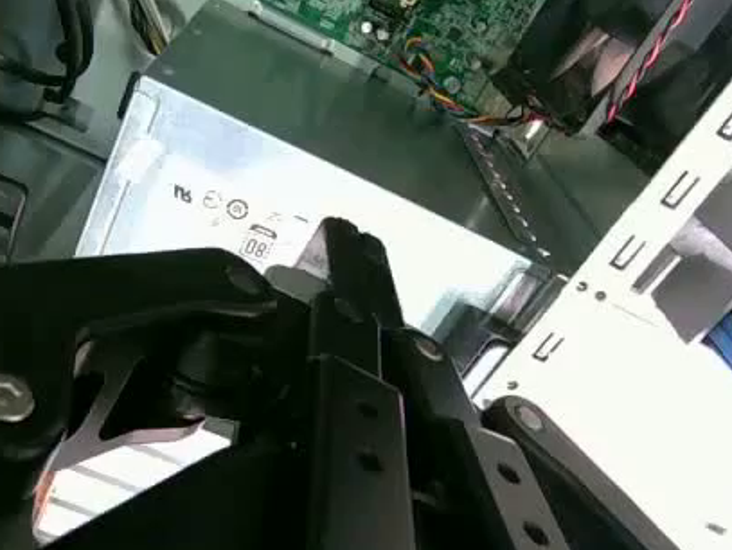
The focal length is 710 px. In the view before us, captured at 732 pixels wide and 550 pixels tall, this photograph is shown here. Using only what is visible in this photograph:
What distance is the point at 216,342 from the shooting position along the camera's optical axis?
0.360ft

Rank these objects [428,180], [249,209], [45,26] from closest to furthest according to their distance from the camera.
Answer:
[249,209]
[428,180]
[45,26]

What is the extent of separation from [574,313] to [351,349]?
132mm

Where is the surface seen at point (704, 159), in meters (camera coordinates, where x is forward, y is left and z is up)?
(0.201, -0.089, 0.031)

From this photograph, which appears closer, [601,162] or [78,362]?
[78,362]

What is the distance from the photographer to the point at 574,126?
215mm

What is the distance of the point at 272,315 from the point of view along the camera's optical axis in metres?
0.117

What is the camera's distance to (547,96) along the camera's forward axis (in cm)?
24.6

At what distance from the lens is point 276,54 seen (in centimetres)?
29.4

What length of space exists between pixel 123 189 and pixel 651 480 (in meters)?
0.436

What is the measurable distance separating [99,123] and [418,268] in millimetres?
206

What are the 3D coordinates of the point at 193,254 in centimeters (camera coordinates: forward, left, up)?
(11.5, 2.8, 0.3)

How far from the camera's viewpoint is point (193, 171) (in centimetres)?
21.0

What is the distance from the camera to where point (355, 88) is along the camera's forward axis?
31.1 cm

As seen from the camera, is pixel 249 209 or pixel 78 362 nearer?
pixel 78 362

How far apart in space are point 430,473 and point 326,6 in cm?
27.0

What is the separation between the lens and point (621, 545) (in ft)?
0.322

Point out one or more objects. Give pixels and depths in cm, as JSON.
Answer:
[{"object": "power supply", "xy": [310, 169], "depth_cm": 21.2}]
